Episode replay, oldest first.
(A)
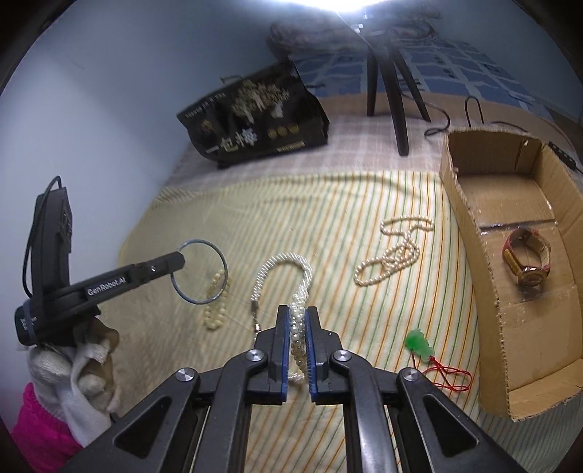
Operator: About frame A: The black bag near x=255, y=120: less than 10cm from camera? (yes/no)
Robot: No.
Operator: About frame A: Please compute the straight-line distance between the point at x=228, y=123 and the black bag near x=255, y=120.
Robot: 5.1cm.
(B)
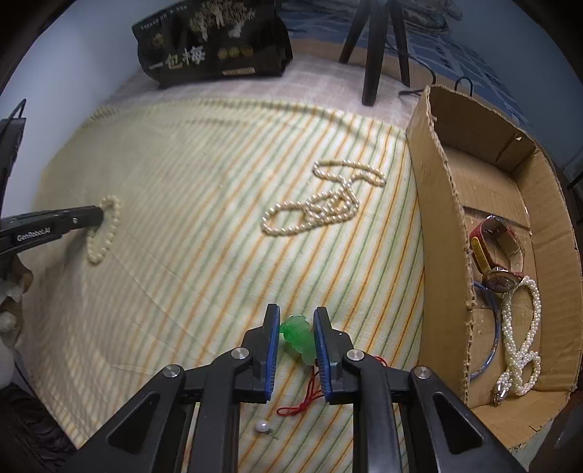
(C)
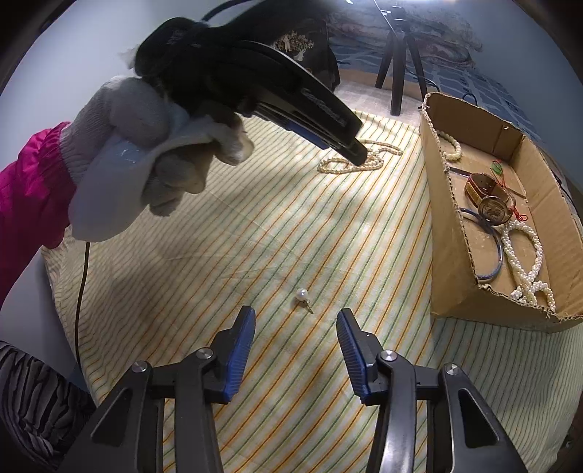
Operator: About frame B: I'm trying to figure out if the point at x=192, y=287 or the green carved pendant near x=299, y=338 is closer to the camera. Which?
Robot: The green carved pendant near x=299, y=338.
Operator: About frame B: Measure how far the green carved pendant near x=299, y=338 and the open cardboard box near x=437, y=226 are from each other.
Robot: 10.1cm.
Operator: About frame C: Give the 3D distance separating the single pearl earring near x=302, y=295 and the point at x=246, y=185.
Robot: 13.2cm.
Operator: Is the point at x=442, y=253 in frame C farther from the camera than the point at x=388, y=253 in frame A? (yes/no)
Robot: No.
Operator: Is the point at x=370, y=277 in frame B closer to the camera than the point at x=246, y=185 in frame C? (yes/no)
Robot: Yes.
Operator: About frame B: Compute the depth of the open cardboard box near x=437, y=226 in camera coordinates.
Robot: 11.1cm.
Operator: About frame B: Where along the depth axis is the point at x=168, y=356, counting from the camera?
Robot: 12.6cm.
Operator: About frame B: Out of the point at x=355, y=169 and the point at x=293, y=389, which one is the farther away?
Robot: The point at x=355, y=169.
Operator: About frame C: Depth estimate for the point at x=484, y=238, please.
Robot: 14.5cm.
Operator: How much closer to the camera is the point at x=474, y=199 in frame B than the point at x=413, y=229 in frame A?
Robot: 5.9cm.
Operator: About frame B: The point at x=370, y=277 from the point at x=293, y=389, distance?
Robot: 8.5cm.
